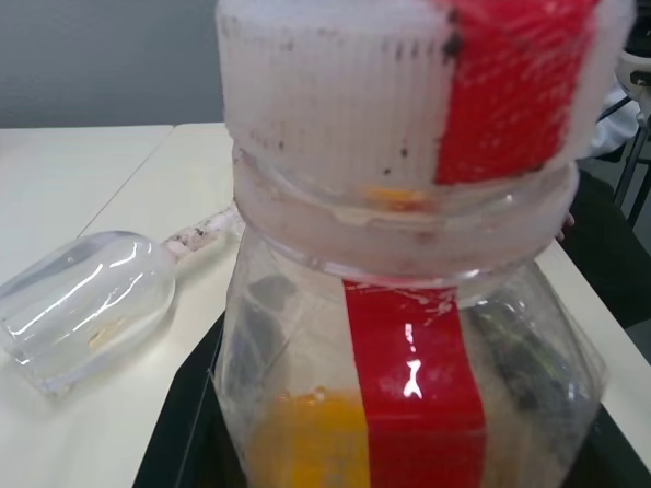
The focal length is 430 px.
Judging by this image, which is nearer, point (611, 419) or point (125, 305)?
point (611, 419)

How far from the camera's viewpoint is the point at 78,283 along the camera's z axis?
220mm

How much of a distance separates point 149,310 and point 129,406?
0.170 feet

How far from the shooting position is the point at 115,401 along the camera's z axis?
229 millimetres

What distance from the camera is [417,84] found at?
0.129 m

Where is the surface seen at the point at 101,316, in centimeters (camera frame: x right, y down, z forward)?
(-11.8, 3.9, 22.5)

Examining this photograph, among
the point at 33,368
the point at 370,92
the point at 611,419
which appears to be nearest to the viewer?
the point at 611,419

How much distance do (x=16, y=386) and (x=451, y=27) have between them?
280 mm

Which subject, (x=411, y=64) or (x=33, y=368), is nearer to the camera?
(x=411, y=64)

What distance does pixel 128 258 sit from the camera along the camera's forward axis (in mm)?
239

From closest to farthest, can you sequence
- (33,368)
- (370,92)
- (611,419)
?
(611,419) < (370,92) < (33,368)

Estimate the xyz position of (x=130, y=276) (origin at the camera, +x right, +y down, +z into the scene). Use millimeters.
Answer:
(-107, 18, 236)

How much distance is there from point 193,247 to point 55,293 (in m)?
0.082

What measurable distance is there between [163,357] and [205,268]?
0.252 ft

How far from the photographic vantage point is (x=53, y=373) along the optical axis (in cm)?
21.3

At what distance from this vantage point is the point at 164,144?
53.8 cm

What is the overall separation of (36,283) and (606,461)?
243 mm

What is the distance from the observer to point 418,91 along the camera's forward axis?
13.1cm

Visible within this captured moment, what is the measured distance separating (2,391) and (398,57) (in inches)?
10.59

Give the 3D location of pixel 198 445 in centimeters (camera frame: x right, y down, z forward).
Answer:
(-1.8, 2.8, 5.9)

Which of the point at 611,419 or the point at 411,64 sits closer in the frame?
the point at 611,419

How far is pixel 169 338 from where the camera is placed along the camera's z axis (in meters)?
0.264

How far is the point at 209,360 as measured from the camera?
2.64 inches
